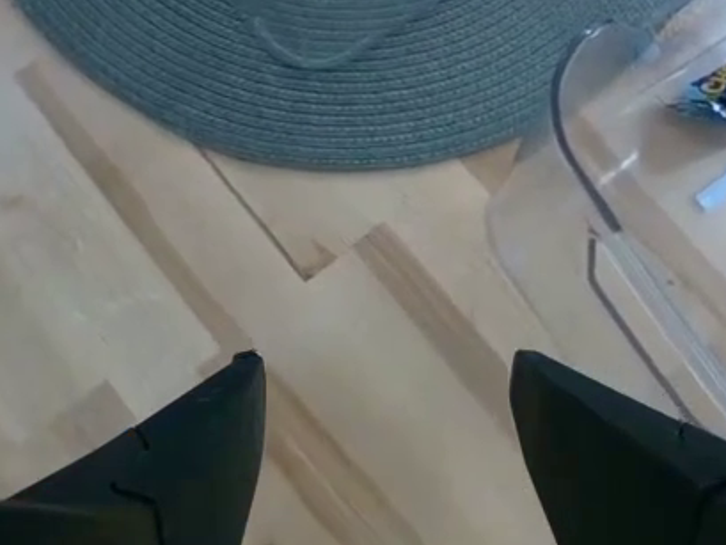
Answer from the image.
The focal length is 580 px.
Input: What's the range from the camera to the surface at (180, 174)?
(A) 54.2 cm
(B) 25.2 cm
Output: B
Input: Check which of the surface at (519, 528) and the surface at (242, 382) is farther from the camera.
(A) the surface at (519, 528)
(B) the surface at (242, 382)
Output: A
Input: What is the depth value of the surface at (615, 506)?
(A) 7.4 cm
(B) 3.4 cm
Output: A
Input: The surface at (544, 190) — depth?
(A) 26.1 cm
(B) 47.3 cm
Output: A
Input: Please report the distance between the lens and the surface at (446, 460).
(A) 23.7 cm
(B) 33.5 cm
(C) 16.8 cm
(D) 11.9 cm
Output: A
